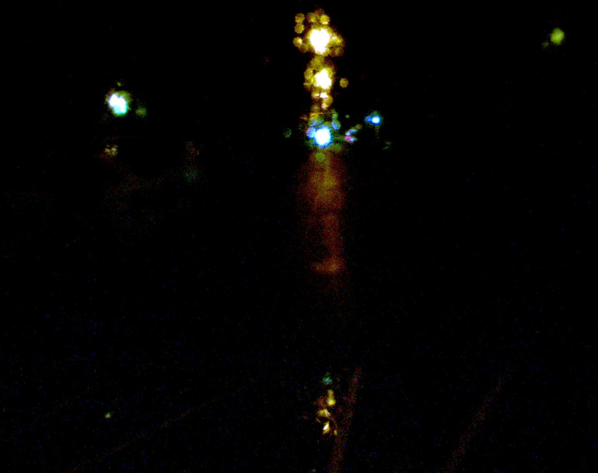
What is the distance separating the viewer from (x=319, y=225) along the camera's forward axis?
846 centimetres

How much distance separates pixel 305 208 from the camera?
34.7 feet

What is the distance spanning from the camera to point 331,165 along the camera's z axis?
23.1m

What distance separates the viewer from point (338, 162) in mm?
25092

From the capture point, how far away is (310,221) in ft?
29.7

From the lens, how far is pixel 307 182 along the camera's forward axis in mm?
16151

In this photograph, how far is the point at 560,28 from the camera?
1307 cm

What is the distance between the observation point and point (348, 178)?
1653 centimetres
